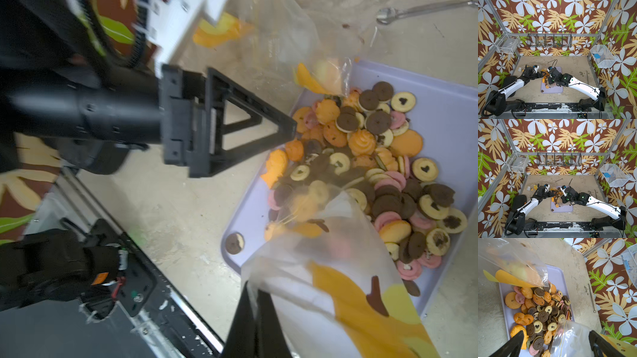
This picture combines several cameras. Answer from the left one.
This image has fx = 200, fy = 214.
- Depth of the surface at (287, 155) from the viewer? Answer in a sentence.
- The z-distance from the camera to the surface at (287, 155) is 325 mm.
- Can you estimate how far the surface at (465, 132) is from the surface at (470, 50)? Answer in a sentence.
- The real-world distance between the surface at (470, 50) and the surface at (465, 132) is approximately 124 mm.
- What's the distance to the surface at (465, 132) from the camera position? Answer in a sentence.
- From where the picture was taken, the surface at (465, 132) is about 249 mm away.
